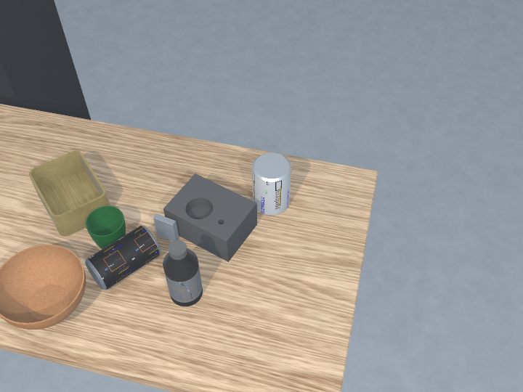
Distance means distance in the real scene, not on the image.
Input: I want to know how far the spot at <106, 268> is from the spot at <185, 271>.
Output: ~6.2 inches
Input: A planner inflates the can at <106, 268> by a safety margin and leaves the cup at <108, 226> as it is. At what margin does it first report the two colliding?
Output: ~0.3 inches
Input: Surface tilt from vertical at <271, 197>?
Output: ~0 deg
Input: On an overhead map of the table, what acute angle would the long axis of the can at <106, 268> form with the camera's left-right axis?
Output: ~40 deg
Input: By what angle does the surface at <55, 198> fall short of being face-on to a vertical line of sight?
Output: ~0 deg
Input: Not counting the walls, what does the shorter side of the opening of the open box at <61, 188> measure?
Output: ~4.0 inches
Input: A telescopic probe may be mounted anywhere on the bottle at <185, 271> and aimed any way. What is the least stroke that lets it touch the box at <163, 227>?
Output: ~3.2 inches
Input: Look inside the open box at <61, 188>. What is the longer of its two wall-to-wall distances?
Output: ~5.4 inches
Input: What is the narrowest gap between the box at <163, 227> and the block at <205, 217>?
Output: ~0.2 inches
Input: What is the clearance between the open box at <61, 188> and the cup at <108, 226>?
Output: ~0.7 inches
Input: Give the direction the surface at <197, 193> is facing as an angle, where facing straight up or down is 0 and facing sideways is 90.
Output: ~0 deg
